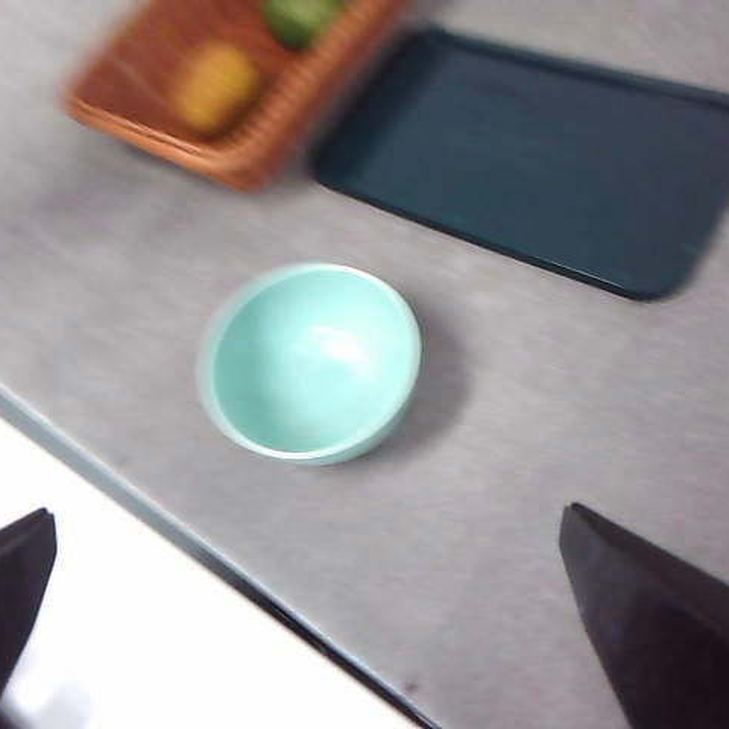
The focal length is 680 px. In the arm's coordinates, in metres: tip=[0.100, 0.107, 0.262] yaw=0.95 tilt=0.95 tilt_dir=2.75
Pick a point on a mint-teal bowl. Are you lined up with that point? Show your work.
Mint-teal bowl: pixel (312, 356)
Where the gripper would land if it went straight down: (462, 683)
Gap right in the picture: about -0.070 m
Gap up in the picture: about 0.184 m
Picture right, in the arm's axes = (cos(yaw), sin(yaw)) = (cos(0.95), sin(0.95)) = (0.582, 0.813)
Picture up, in the arm's axes = (-sin(yaw), cos(yaw)) = (-0.813, 0.582)
Move = gap right * picture right + gap up * picture up = -0.070 * (0.582, 0.813) + 0.184 * (-0.813, 0.582) = (-0.190, 0.050) m
Target = tip + move = (0.100, 0.107) + (-0.190, 0.050) = (-0.090, 0.157) m
Distance to move = sqrt((-0.190)^2 + 0.050^2) = 0.196 m
Lined up (within 0.02 m)? 0.196 >= 0.02, so no
